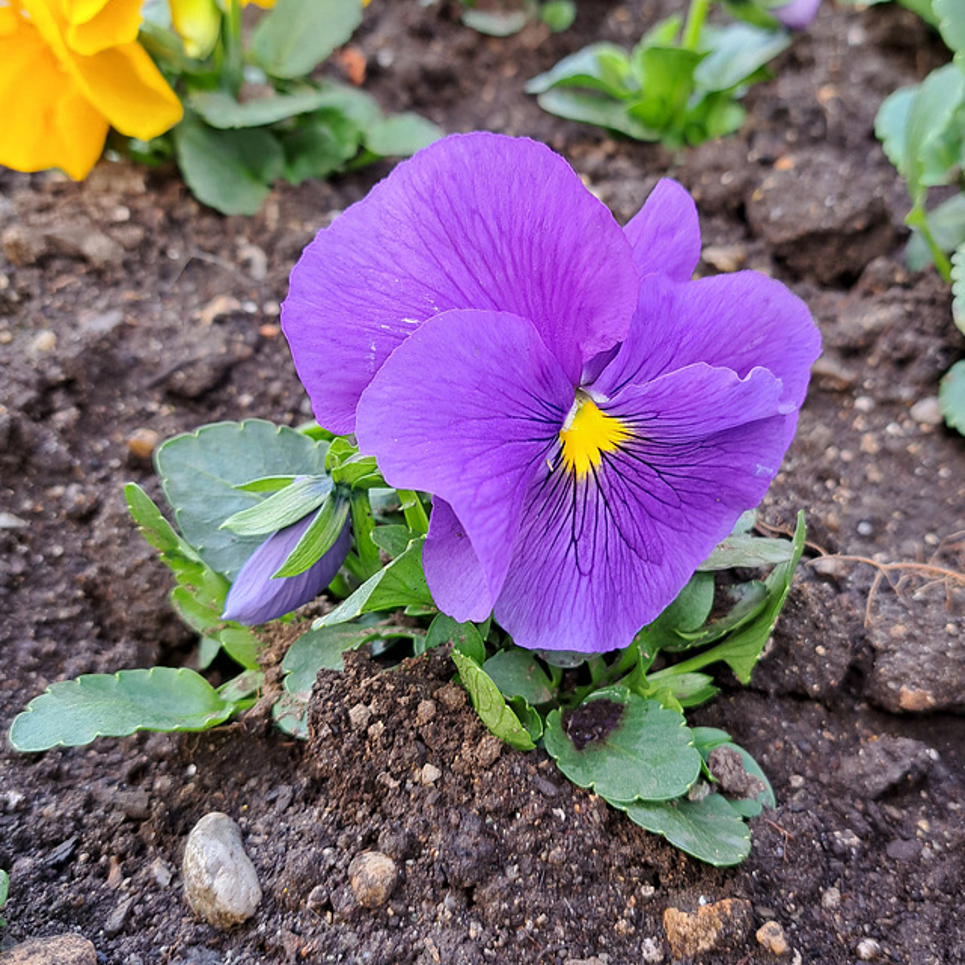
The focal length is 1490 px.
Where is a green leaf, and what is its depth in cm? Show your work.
Location: (119, 709)
Opposite edges: (11, 727), (234, 703)
Size in the image = √((234 − 11)² + (727 − 703)²) = 224 px
Real size ≈ 2.9 cm
Depth = focal length × real size / size in the image = 1490 × 2.9 / 224 = 19.3 cm
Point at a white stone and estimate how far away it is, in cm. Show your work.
Location: (219, 872)
Opposite edges: (207, 814), (231, 926)
Size in the image = √((231 − 207)² + (926 − 814)²) = 115 px
Real size ≈ 1.4 cm
Depth = focal length × real size / size in the image = 1490 × 1.4 / 115 = 18.1 cm
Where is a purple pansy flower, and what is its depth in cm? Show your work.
Location: (549, 383)
Opposite edges: (359, 202), (716, 542)
Size in the image = √((716 − 359)² + (542 − 202)²) = 493 px
Real size ≈ 5.8 cm
Depth = focal length × real size / size in the image = 1490 × 5.8 / 493 = 17.5 cm
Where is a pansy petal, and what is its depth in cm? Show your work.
Location: (457, 263)
Opposite edges: (282, 317), (611, 217)
Size in the image = √((611 − 282)² + (317 − 217)²) = 344 px
Real size ≈ 4.0 cm
Depth = focal length × real size / size in the image = 1490 × 4.0 / 344 = 17.3 cm
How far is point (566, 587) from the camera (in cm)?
17.9
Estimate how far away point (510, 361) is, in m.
0.169
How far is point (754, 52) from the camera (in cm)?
32.3
